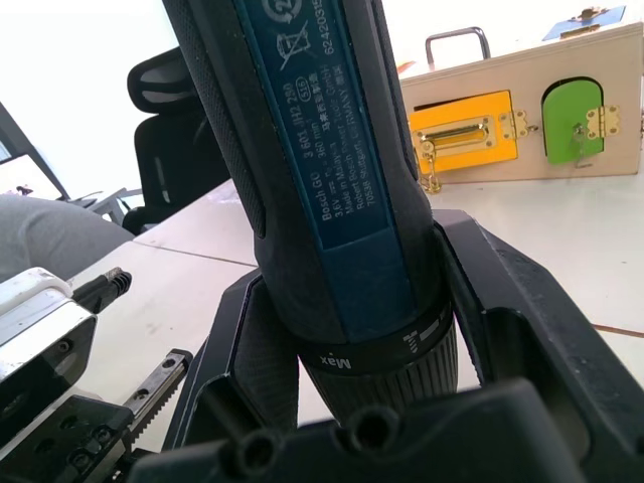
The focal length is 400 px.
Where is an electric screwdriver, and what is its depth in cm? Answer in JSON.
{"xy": [296, 77], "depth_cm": 5.8}
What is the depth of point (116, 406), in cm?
15.0
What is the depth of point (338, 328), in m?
0.07
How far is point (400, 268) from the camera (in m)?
0.07
